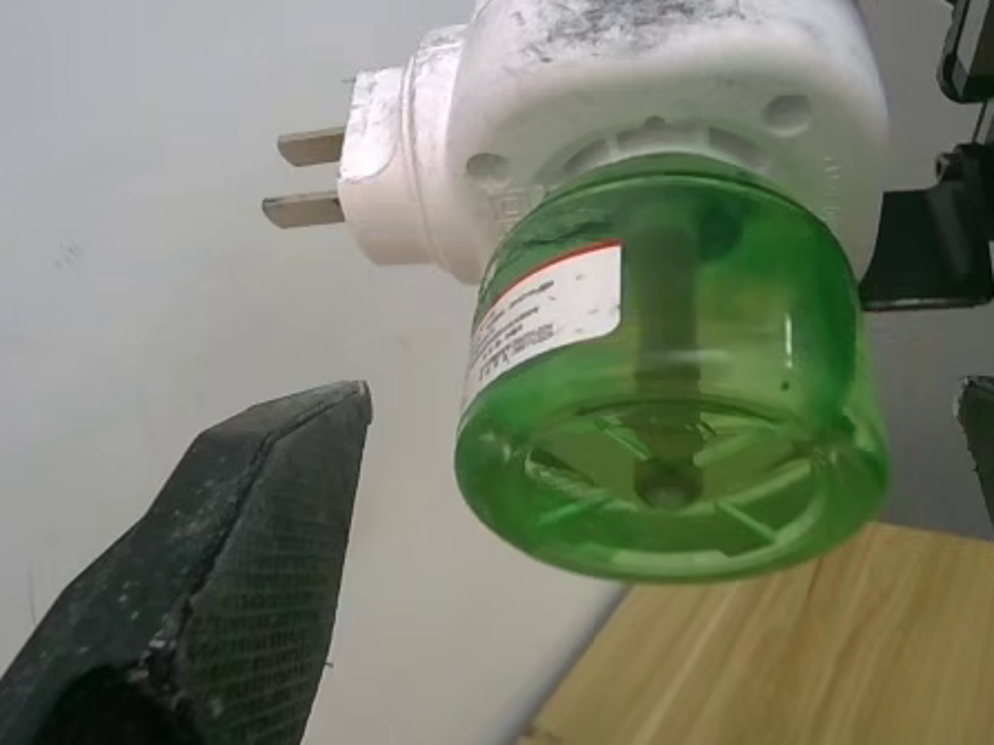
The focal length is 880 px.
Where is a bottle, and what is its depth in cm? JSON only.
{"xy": [670, 423], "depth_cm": 8.4}
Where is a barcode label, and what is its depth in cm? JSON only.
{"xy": [561, 305], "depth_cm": 8.8}
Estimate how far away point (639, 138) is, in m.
0.10
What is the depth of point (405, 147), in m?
0.11
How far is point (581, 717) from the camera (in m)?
0.39
